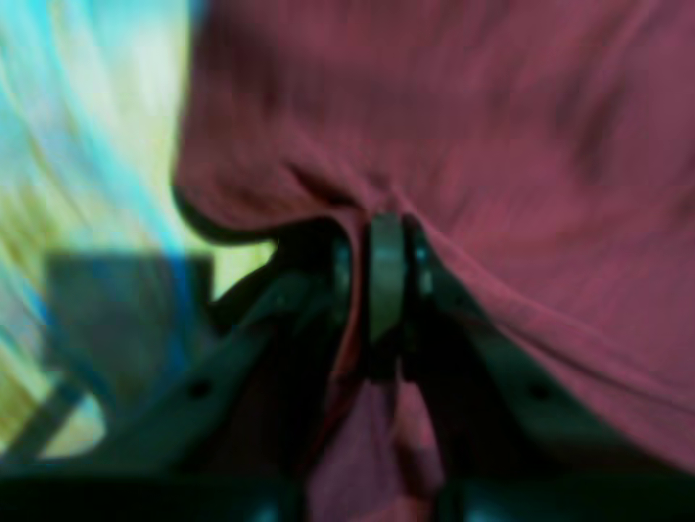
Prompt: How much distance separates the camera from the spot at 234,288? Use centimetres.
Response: 12.5 cm

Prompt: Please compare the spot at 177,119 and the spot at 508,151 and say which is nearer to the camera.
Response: the spot at 177,119

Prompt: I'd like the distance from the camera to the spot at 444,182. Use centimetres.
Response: 14.8 cm

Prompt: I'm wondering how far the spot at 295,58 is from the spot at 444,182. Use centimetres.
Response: 6.8 cm

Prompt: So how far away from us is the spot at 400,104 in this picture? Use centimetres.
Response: 14.7 cm

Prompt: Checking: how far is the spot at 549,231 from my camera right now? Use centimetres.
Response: 15.9 cm

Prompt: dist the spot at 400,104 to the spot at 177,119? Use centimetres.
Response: 7.7 cm

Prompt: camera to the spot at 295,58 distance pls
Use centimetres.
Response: 13.5 cm

